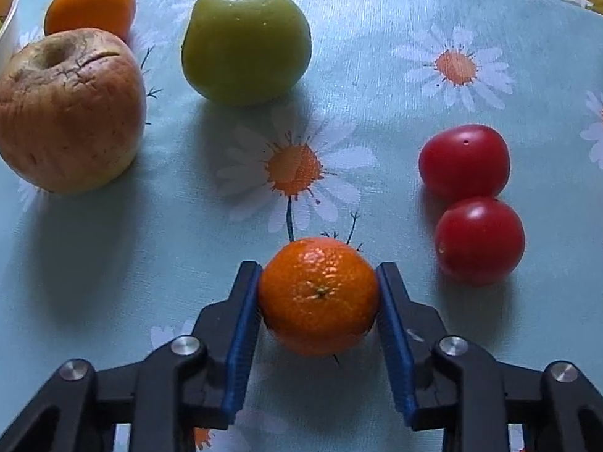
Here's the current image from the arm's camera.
Question: Does the large wrinkled apple @ [68, 110] come after or before the image centre in a left-to-right scan?
Answer: before

Question: If something struck the large wrinkled apple @ [68, 110] on its left as seen in the photo, would the large wrinkled apple @ [68, 110] move toward the edge or the middle of the frame?
Answer: the middle

Question: If the photo were a map with north at the top, would the green apple @ [245, 42] be north of the small tangerine @ [319, 296]?
Answer: yes

